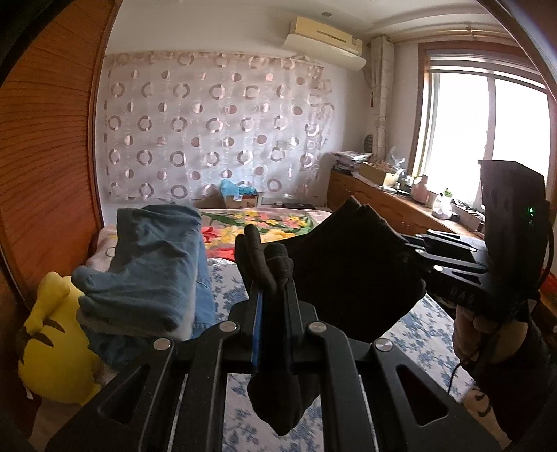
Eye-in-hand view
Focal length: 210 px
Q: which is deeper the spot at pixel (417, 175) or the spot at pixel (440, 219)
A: spot at pixel (417, 175)
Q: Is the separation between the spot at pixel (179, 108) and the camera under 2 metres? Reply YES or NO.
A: YES
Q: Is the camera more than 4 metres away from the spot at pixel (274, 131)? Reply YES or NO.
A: NO
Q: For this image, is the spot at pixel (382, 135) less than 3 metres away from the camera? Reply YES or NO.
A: YES
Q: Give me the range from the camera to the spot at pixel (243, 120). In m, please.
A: 1.71
